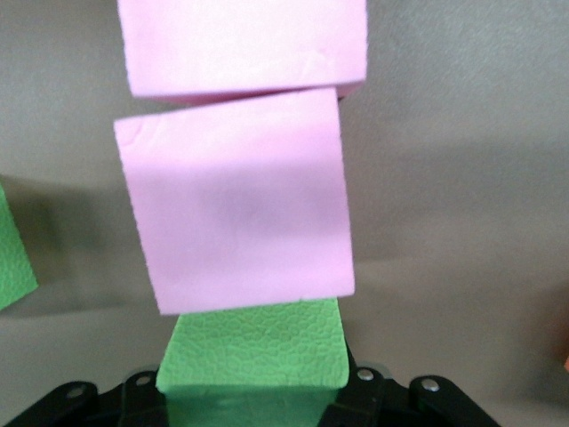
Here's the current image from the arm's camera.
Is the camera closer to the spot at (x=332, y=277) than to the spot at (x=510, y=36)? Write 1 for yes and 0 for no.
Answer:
1
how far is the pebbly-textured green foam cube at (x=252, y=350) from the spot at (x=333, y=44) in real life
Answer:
9.0 cm
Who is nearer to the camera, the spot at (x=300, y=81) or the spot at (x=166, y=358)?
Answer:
The spot at (x=300, y=81)
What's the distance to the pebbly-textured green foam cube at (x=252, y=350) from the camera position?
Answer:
10.8 cm
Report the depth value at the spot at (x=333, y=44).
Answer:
8.3 cm
